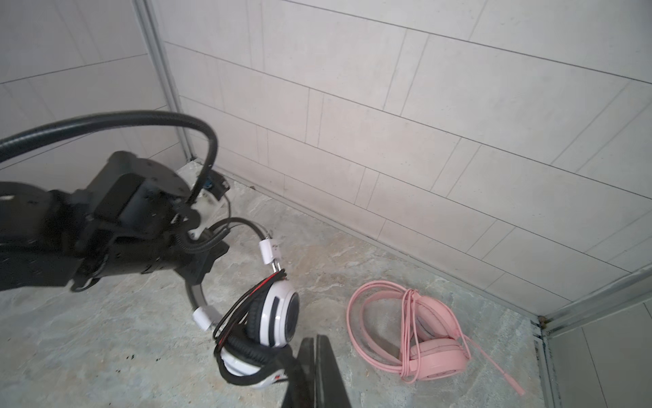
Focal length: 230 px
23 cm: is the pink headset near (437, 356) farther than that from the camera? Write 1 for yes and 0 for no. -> 1
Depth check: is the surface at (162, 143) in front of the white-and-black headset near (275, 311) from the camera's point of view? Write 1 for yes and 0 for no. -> 0
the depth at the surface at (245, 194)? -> 74.9 cm
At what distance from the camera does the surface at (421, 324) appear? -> 45.9 cm
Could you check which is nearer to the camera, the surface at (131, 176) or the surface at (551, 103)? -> the surface at (131, 176)
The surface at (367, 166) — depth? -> 57.9 cm
